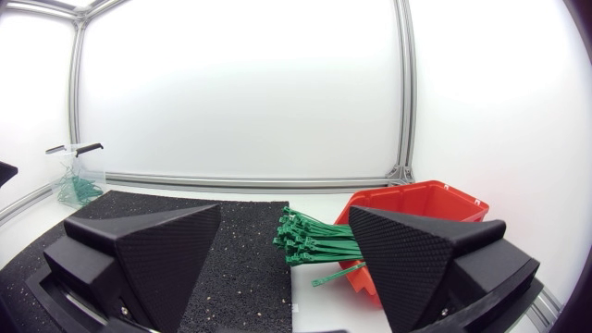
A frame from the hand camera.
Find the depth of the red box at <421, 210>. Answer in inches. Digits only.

12.8

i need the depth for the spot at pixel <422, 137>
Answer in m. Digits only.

0.526

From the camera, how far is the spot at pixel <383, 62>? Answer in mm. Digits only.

566

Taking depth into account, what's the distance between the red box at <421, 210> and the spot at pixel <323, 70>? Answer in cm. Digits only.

45.7

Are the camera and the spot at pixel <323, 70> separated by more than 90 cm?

No.

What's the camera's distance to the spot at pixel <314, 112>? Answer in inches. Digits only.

23.9

